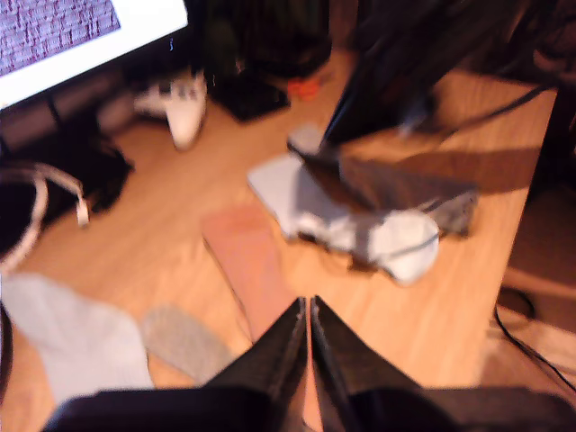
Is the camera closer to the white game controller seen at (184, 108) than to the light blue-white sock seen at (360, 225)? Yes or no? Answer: No.
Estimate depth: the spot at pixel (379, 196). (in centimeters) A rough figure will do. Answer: 45 centimeters.
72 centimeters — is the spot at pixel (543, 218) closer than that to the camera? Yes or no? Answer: No.
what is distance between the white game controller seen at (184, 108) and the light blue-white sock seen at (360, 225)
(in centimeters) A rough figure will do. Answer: 30 centimeters.
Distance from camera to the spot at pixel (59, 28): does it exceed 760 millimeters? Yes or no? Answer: No.
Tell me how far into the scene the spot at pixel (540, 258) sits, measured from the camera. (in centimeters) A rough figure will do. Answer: 136 centimeters.
